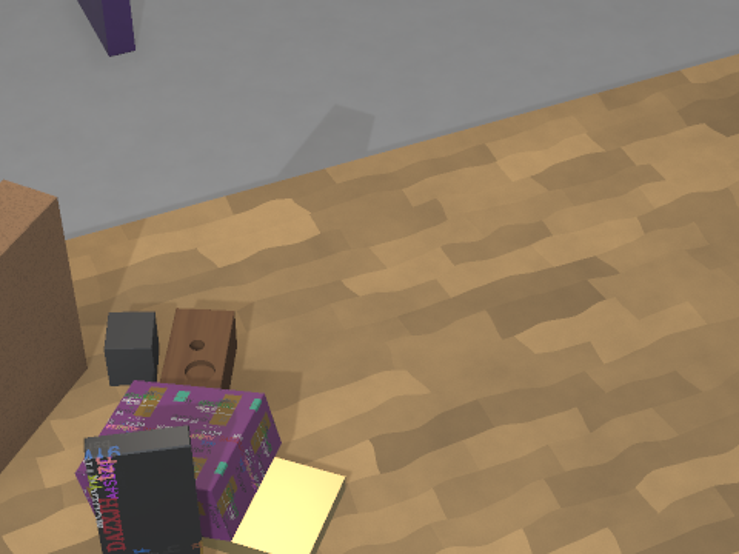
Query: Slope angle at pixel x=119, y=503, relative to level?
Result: 90 deg
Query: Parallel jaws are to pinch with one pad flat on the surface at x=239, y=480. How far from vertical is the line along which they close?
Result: 77 deg
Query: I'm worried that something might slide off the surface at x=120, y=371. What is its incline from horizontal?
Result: 90 deg
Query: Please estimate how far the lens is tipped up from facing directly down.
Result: 47 deg
